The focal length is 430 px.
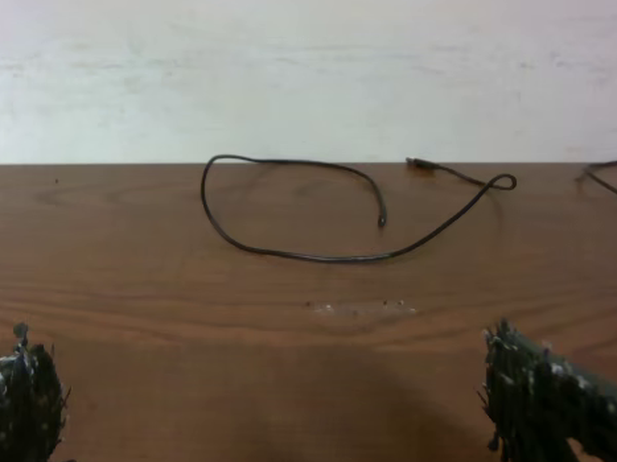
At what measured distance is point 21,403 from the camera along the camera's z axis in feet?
0.252

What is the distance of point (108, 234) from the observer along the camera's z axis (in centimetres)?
44.7

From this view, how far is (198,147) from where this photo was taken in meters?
0.592

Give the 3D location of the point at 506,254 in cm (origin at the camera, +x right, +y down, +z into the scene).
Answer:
(18.7, 2.2, 42.9)

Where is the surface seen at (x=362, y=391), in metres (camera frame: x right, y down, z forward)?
(0.035, 0.107, 0.291)

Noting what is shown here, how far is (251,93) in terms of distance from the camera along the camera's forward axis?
0.557 meters

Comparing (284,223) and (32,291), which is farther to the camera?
(284,223)

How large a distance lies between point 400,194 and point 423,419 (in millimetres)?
303

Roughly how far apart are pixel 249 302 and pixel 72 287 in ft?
0.547

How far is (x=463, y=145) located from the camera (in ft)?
1.979

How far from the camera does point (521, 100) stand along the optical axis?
0.576 m

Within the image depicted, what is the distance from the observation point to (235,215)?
18.99 inches

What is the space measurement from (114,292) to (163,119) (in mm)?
293

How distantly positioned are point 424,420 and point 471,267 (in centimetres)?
17.8

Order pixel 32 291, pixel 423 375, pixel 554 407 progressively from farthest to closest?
pixel 32 291
pixel 423 375
pixel 554 407

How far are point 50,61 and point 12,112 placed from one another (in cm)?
10.2

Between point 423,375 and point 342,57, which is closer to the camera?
point 423,375

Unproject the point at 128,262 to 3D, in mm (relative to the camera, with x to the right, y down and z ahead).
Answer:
(-177, 31, 406)

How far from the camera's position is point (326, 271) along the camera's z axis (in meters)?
0.400

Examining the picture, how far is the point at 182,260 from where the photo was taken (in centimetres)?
41.0

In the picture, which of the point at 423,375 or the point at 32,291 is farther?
the point at 32,291

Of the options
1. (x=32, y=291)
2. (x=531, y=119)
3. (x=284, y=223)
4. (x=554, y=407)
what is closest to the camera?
(x=554, y=407)

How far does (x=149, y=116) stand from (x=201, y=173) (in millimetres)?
106
